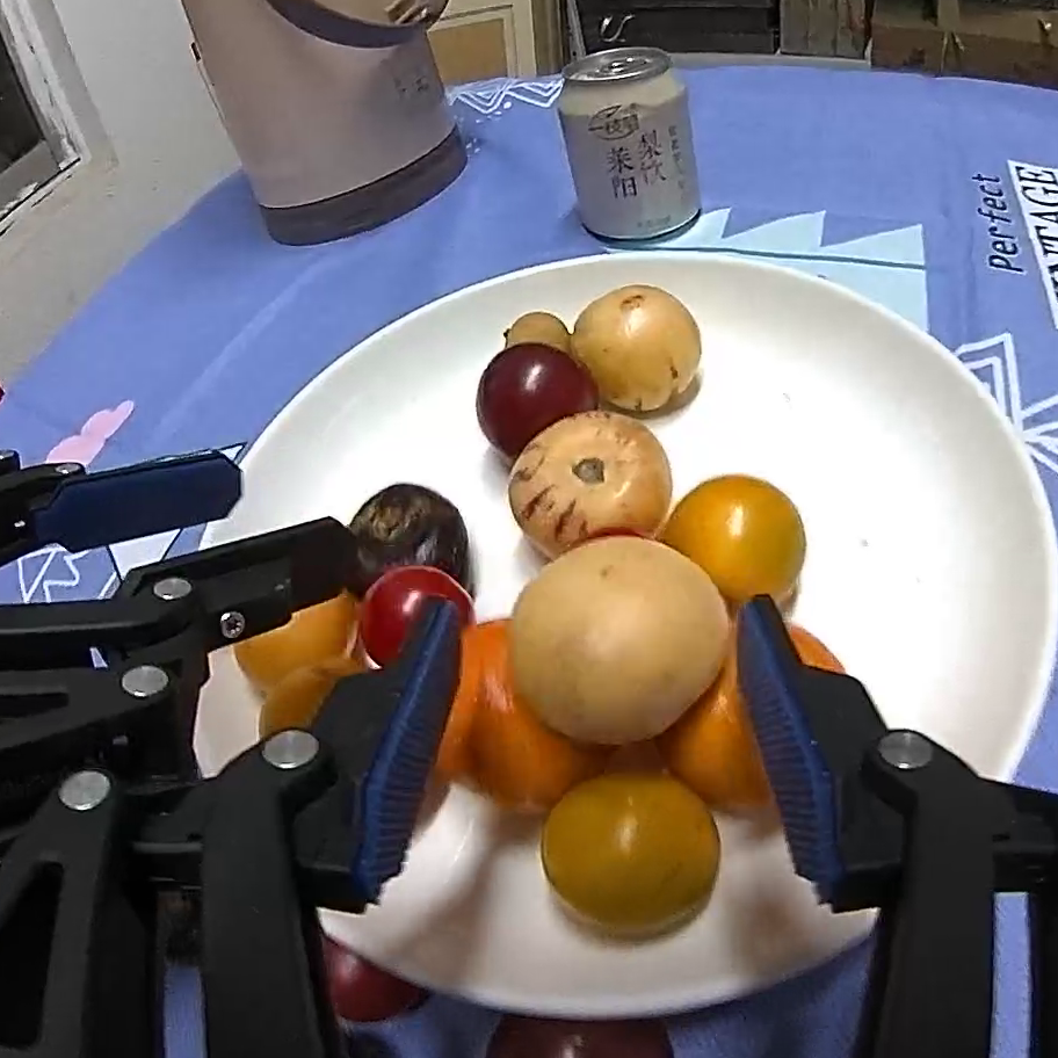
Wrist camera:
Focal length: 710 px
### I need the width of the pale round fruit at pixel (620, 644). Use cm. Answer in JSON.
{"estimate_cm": 4.3}

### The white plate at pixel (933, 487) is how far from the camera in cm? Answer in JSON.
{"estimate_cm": 20.3}

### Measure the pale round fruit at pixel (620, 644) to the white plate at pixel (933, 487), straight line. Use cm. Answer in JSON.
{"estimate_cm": 12.9}

